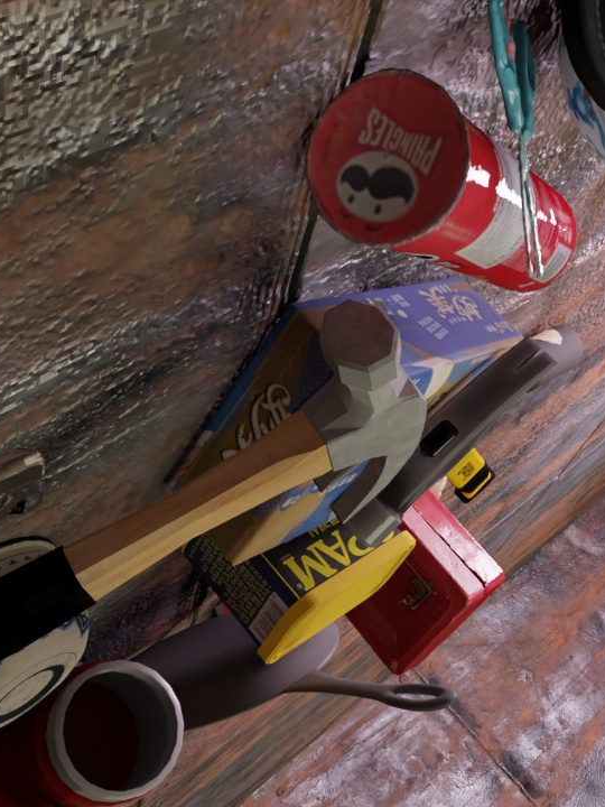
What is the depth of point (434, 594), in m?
0.934
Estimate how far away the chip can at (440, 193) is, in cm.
52.8
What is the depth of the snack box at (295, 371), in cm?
65.5
